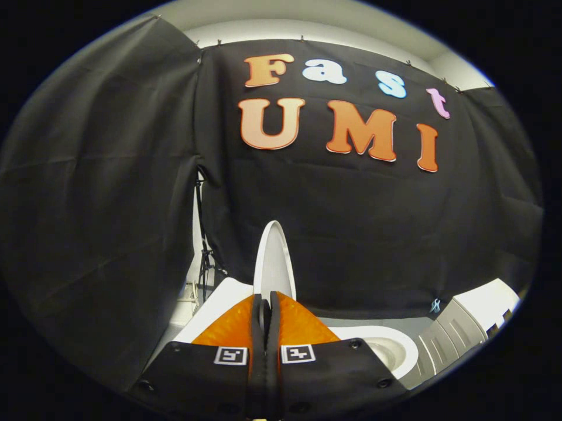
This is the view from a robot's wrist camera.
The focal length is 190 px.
As for the point at 418,259 and the point at 395,110, the farther away is the point at 418,259.
In camera coordinates, the point at 341,124 has a depth of 0.891 m.
Between the point at 208,170 and the point at 391,122, the one that comes first in depth is the point at 391,122.
